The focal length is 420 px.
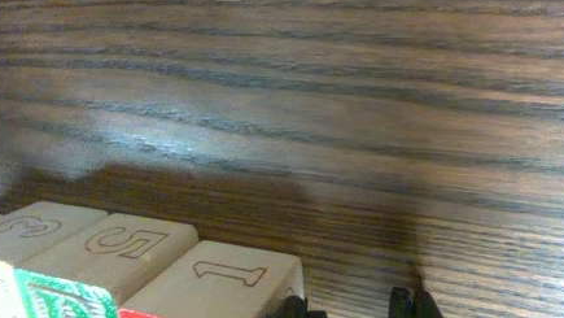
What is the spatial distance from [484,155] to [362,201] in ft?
0.093

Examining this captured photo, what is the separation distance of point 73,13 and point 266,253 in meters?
0.078

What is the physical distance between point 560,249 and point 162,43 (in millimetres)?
99

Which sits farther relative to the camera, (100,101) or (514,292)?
(100,101)

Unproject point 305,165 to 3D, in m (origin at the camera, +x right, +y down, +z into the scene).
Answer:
(0.006, 0.002, 0.098)

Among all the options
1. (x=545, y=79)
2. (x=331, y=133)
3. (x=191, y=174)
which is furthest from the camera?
(x=191, y=174)

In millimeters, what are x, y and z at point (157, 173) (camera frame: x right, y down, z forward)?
(-33, 4, 118)

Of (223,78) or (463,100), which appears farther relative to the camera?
(223,78)

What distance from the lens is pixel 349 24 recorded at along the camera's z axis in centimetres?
8.4

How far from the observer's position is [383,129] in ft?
0.286

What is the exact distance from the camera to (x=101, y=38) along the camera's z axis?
0.366ft

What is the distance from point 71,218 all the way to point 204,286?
0.052 meters

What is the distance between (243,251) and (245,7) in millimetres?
59

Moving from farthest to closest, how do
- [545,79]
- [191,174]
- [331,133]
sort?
[191,174], [331,133], [545,79]

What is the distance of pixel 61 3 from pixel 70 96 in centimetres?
2.4

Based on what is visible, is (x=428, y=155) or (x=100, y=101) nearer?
(x=428, y=155)

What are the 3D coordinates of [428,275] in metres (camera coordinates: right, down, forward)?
(0.034, 0.027, 0.093)

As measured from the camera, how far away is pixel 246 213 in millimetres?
109

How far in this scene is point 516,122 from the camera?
0.075 m

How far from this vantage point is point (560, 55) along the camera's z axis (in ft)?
0.227

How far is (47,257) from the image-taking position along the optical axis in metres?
0.106

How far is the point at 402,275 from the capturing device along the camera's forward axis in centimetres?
9.6

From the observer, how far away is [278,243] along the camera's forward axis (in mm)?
108
